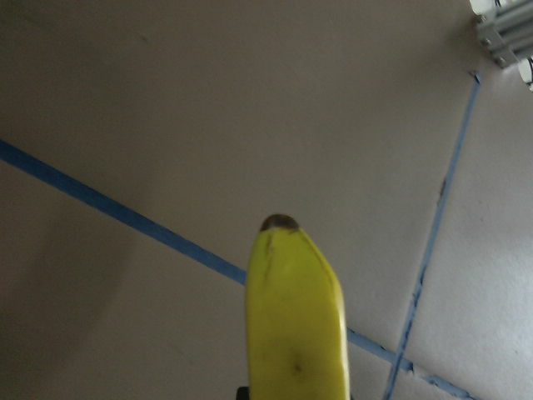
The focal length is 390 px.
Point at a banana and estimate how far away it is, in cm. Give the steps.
Position in the image: (295, 304)
Edge pixels: (246, 309), (343, 305)
Apparent size = √((343 - 246)² + (309 - 305)²) = 97 px
True size ≈ 3.3 cm
Depth = focal length · true size / apparent size = 390 · 3.3 / 97 = 13.3 cm
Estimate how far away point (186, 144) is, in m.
0.274
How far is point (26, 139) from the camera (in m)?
0.227
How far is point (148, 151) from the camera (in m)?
0.261
